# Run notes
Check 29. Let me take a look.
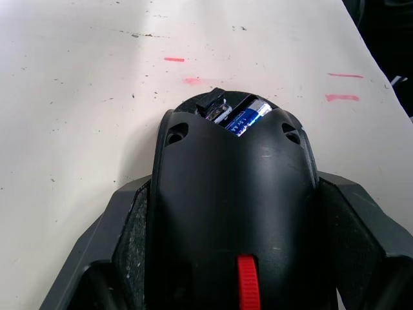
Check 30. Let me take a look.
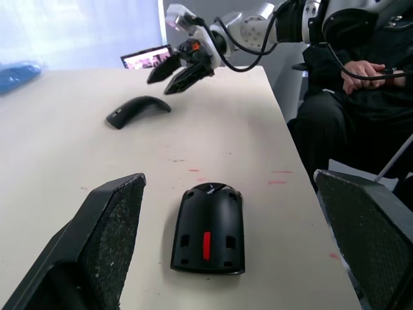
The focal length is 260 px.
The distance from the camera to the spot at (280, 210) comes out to 246 millimetres.
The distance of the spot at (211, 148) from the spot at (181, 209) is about 132 millimetres.
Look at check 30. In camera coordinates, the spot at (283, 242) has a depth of 214 millimetres.
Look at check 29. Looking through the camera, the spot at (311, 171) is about 91 millimetres away.
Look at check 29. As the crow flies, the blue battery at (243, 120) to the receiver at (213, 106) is 16 millimetres.
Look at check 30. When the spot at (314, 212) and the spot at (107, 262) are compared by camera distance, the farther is the spot at (314, 212).
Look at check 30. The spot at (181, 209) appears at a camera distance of 228 millimetres.
